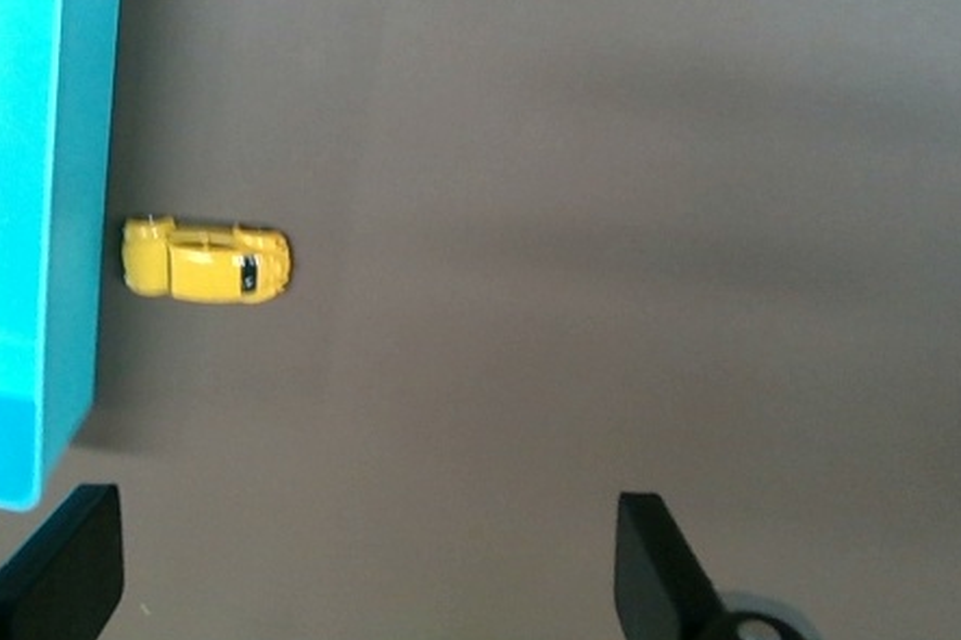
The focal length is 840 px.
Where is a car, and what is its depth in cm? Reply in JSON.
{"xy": [209, 265], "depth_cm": 51.8}
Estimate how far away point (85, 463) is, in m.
0.60
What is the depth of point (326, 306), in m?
0.56
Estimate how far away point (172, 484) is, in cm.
60.0
